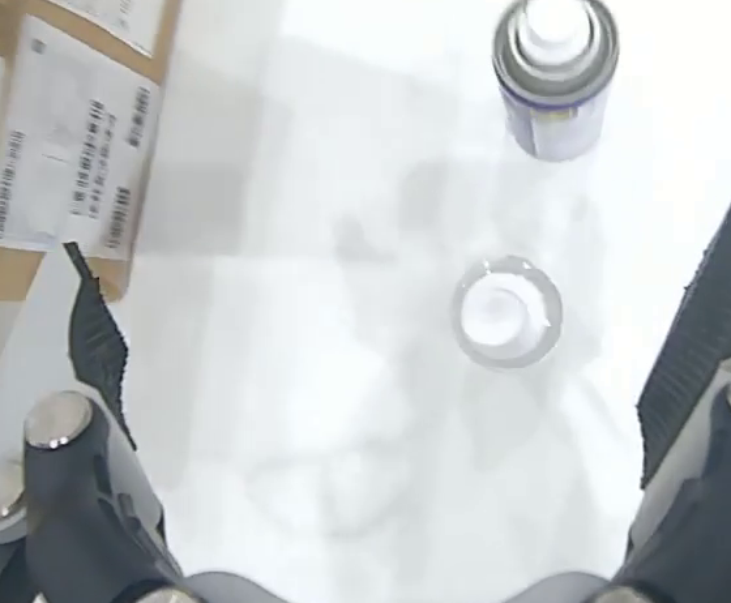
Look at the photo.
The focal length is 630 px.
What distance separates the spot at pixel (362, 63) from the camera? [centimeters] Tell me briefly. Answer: 32.4 cm.
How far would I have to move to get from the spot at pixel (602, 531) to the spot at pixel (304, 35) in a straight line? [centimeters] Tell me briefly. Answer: 28.5 cm
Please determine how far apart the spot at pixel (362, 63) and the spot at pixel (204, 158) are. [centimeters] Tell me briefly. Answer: Just about 10.3 cm.
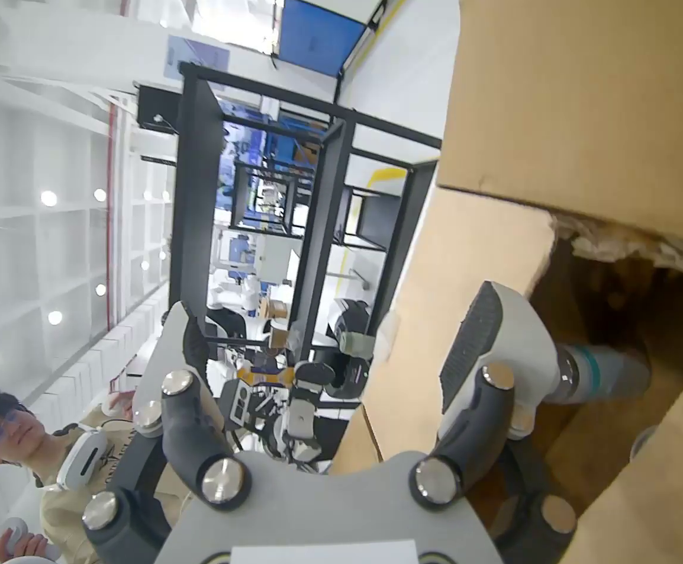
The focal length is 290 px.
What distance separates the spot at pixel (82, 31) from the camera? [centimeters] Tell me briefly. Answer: 257.0 cm.
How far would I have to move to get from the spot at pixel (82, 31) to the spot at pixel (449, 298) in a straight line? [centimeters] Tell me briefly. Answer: 440.8 cm
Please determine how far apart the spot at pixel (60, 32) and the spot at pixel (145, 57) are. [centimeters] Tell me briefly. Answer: Just about 88.5 cm.
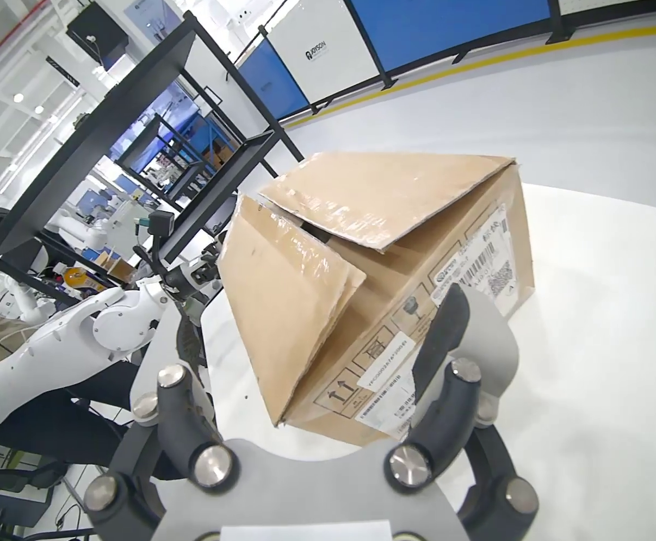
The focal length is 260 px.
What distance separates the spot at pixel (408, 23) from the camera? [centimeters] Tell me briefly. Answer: 213.1 cm.
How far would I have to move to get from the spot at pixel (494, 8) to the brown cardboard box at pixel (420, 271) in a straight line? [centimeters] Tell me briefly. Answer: 257.8 cm
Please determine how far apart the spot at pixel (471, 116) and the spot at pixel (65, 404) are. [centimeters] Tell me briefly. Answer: Just about 224.7 cm.
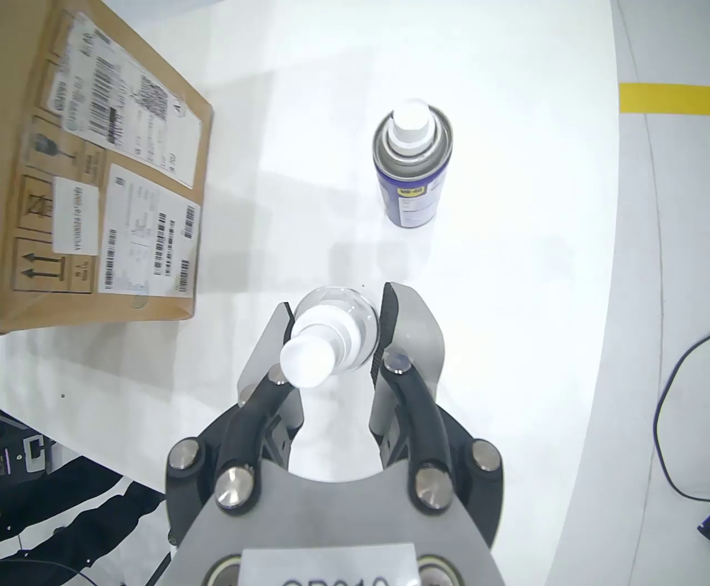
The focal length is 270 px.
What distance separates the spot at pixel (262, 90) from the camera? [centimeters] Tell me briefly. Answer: 27.4 cm.
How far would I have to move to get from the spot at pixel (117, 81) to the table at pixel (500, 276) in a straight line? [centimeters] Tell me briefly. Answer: 35.0 cm
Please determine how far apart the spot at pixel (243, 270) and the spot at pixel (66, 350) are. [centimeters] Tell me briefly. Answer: Just about 29.1 cm.
